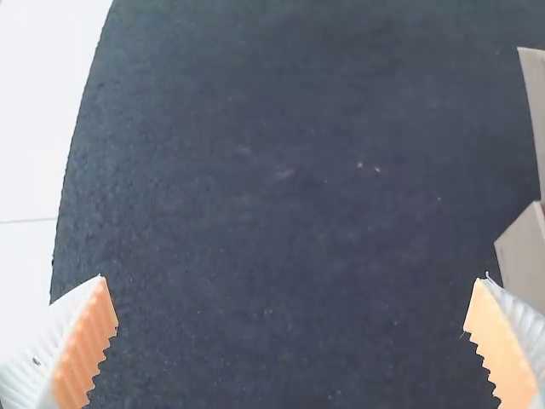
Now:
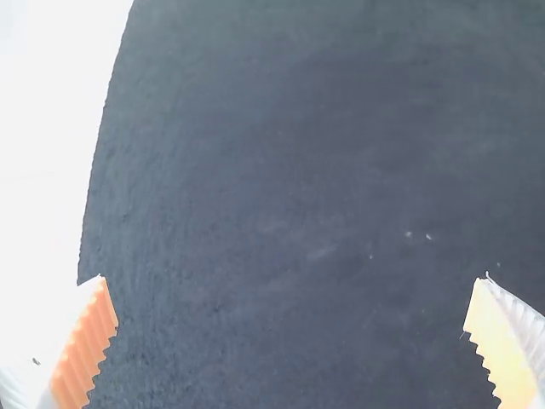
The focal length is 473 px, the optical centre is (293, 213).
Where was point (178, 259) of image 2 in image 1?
[155, 174]
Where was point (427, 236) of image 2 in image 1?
[377, 169]
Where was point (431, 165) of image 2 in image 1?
[383, 113]
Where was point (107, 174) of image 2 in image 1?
[96, 102]
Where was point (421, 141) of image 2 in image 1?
[375, 92]
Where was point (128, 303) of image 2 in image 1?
[106, 211]
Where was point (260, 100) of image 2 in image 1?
[237, 49]
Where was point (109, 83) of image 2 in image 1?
[103, 28]
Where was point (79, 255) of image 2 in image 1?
[65, 170]
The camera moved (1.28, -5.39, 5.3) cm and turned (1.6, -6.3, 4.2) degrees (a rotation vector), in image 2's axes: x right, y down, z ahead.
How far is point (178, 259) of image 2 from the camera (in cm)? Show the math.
In image 1: (155, 174)
Lens distortion: too large to triangulate
Depth: about 37.8 cm
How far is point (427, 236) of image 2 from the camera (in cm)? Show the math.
In image 1: (377, 169)
Lens distortion: too large to triangulate
Depth: about 36.2 cm
